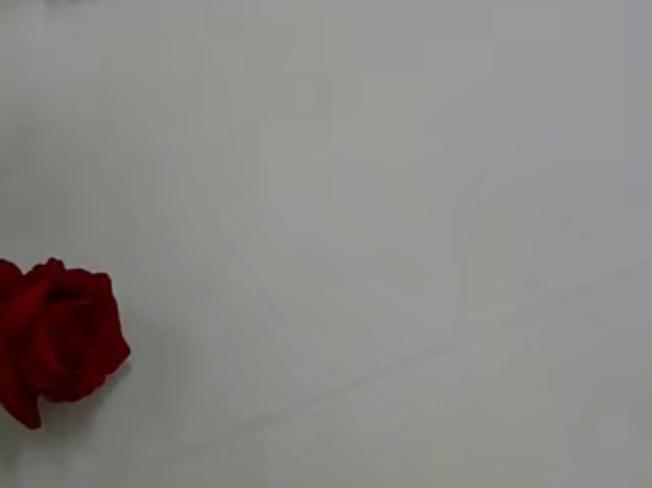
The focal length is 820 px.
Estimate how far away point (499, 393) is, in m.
0.390
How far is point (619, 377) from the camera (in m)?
0.381
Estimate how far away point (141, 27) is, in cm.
60.2
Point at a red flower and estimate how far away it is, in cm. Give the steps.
Pixel: (52, 329)
Opposite edges: (4, 262), (87, 395)
Span in the image = √((87 - 4)² + (395 - 262)²) = 157 px
Real span ≈ 8.2 cm
Distance from the camera = focal length × real span / span in the image = 820 × 8.2 / 157 = 42.8 cm
